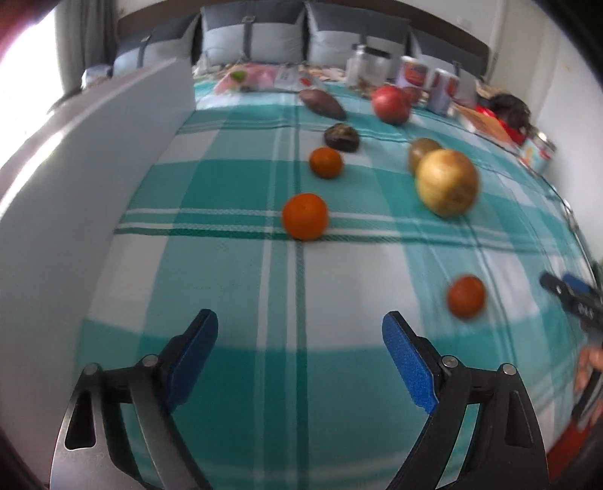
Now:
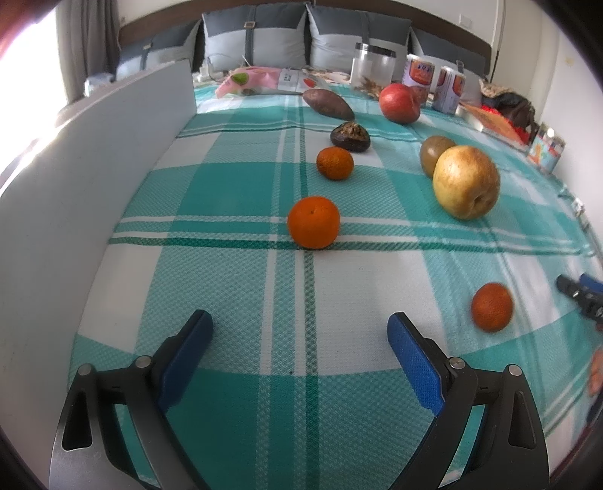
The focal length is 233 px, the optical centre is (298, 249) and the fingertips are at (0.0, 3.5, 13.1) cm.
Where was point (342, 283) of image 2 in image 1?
[330, 272]
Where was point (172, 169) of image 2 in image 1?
[174, 164]
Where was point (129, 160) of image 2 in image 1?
[133, 156]
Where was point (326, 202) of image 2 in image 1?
[317, 199]
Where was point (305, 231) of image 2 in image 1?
[297, 225]
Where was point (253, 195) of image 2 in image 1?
[250, 190]
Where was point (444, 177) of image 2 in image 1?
[427, 177]
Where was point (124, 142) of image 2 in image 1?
[129, 139]
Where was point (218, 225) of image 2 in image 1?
[219, 218]
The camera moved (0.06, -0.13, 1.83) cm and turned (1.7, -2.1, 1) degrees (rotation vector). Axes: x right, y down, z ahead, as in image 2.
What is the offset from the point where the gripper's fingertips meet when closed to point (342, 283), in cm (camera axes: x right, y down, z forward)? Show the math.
Same point in image 1: (330, 272)
Lens distortion: small
Without the rotation = (330, 272) rotated by (-1.7, 2.1, -1) degrees = (339, 279)
Shift in y = 279 - 283 = -4 px, too small to triangulate
Depth: about 13.3 cm
Right of the camera = (x - centre x) * depth / focal length = (342 - 298) * 13.3 / 233 = 2.5 cm
Down from the camera = (y - centre y) * depth / focal length = (283 - 249) * 13.3 / 233 = 1.9 cm
Offset = (right, down, depth) - fingertips = (2.5, 1.9, 13.3) - (0.0, 3.5, 13.1) = (2.5, -1.6, 0.2) cm
Would closing now pinch that exact spot? maybe
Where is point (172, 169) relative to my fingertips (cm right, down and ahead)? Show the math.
Same point in image 1: (174, 164)
Lens distortion: too large to triangulate
Depth: about 20.2 cm
Right of the camera: about -12.8 cm
Down from the camera: about -8.1 cm
Offset = (right, down, depth) - fingertips = (-12.8, -8.1, 20.2) - (0.0, 3.5, 13.1) = (-12.8, -11.6, 7.1) cm
Would closing now pinch that exact spot? no
